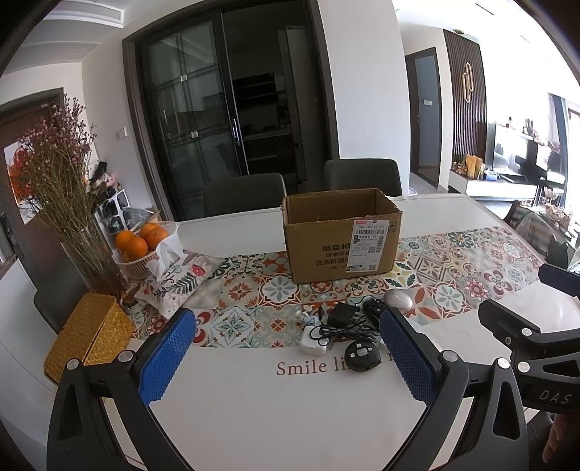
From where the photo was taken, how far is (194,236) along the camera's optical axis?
75.8cm

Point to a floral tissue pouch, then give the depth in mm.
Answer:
(174, 283), 460 mm

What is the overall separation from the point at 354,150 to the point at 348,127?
0.582 ft

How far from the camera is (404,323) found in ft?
0.29

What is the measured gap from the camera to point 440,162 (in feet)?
7.85

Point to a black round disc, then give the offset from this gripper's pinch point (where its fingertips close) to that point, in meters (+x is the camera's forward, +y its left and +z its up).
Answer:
(363, 356), offset (0.169, -0.116, -0.134)

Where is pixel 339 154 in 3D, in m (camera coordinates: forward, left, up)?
(1.499, -0.376, 0.670)

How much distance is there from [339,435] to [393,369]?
0.448 feet

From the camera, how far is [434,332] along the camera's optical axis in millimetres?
325

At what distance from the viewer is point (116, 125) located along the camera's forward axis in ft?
4.17

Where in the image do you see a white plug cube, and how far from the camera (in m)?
(312, 344), 0.331 m

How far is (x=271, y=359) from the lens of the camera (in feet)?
1.14

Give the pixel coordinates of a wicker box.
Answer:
(89,339)

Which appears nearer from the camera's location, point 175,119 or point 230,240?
point 230,240

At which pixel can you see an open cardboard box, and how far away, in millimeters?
(341, 236), 420 millimeters

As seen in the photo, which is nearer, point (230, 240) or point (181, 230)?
point (230, 240)

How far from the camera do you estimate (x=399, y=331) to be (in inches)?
3.41

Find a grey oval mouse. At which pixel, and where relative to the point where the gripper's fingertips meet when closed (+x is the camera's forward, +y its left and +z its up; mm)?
[398, 300], offset (243, -208, -66)

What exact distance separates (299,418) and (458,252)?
56.2 cm

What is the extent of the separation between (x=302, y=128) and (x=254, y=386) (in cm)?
175.5

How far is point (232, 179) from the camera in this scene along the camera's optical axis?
2.947ft

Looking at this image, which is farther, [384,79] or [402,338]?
[384,79]

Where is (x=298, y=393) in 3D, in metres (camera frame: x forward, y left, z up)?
(0.289, -0.017, -0.226)
